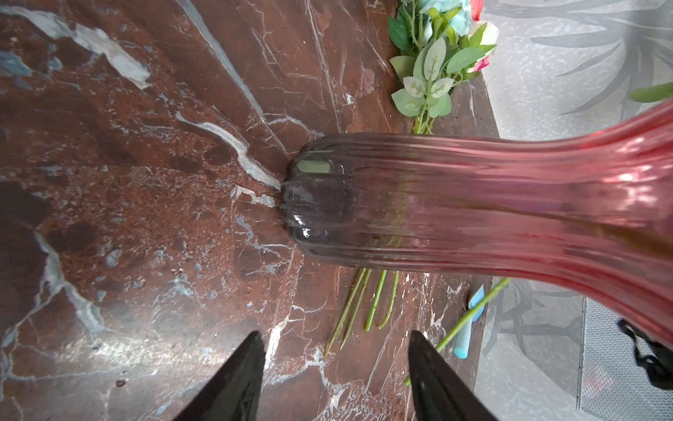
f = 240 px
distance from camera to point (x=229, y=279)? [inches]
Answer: 6.8 in.
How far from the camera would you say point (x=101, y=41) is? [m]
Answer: 0.122 m.
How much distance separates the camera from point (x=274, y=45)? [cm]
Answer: 18.8 cm.
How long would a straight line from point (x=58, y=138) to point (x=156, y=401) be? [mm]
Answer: 149 mm.
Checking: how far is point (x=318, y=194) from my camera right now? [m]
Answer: 0.175 m.
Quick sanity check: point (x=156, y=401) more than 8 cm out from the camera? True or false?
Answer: True.
